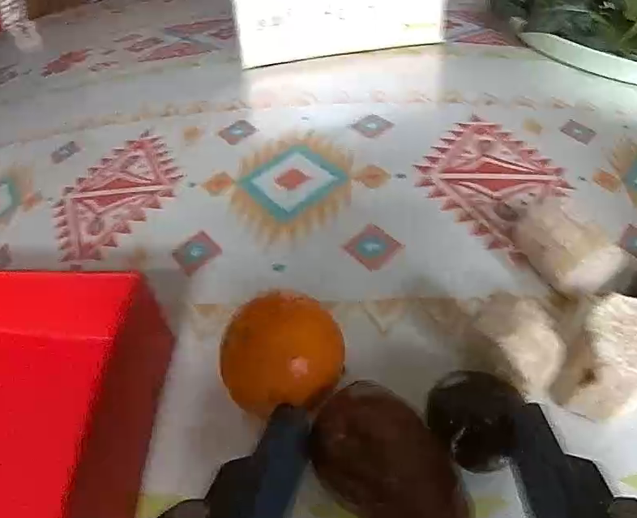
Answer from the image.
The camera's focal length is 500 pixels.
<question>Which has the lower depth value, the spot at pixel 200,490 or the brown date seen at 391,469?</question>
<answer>That would be the brown date seen at 391,469.</answer>
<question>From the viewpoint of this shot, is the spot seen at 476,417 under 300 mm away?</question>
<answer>yes</answer>
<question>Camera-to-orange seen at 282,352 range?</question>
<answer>Depth: 122 mm.</answer>
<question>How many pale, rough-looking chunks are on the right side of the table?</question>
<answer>There are three pale chunks on the right.</answer>
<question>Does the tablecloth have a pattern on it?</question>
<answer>Yes, it does.</answer>
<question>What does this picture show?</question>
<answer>A gripper reaches over a patterned tablecloth holding a few round and oval items, some pale chunks and a red box-like object.</answer>
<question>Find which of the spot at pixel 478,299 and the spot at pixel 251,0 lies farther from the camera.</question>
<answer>The spot at pixel 251,0 is deeper.</answer>
